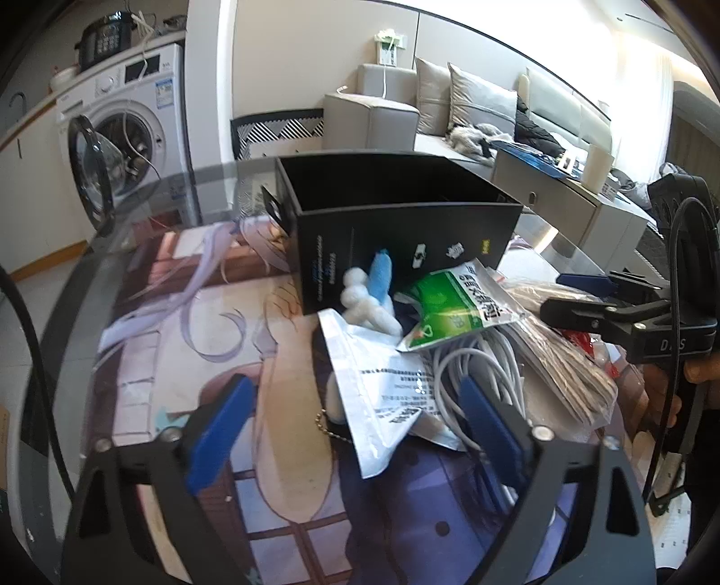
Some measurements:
Input: Can you measure the point at (456,337) to the point at (325,195)?
A. 173 mm B. 272 mm
Output: A
Input: Estimate the camera's range to the point at (339,293).
A. 176 mm B. 354 mm
Output: A
Input: What is the true 3D distance from the point at (238,285) to the point at (339,293)?
A. 83 mm B. 51 mm
Output: A
Input: Give me the depth of the point at (325,195).
A. 235 mm B. 451 mm
Output: A
